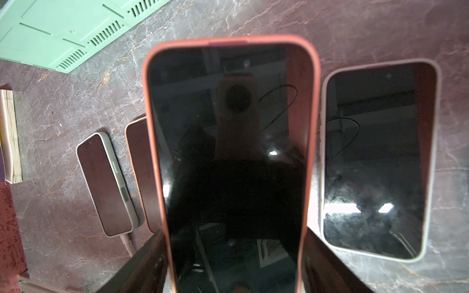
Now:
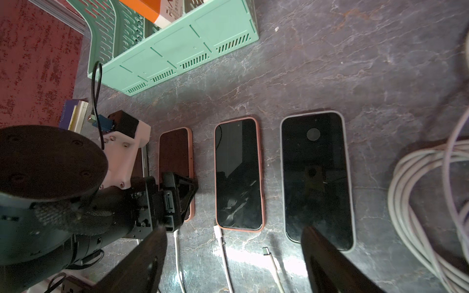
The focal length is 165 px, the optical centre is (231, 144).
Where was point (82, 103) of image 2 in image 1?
[3, 93]
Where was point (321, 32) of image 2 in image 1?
out of view
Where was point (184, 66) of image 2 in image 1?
[134, 12]
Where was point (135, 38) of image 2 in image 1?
out of view
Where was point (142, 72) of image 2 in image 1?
[68, 31]
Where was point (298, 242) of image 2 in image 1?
[341, 245]
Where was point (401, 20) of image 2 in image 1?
out of view
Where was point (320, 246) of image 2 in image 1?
on the gripper
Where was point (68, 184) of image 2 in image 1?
moved
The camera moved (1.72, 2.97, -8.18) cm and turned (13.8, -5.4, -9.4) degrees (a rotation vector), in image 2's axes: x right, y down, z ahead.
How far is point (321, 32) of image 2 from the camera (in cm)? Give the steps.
Match in image 1: out of view, so can't triangulate
Depth ≈ 23.6 cm
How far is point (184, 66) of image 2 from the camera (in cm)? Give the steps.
Match in image 1: (134, 12)
Lens distortion: small, but non-square pixels can throw off triangulation
Depth ≈ 32.3 cm
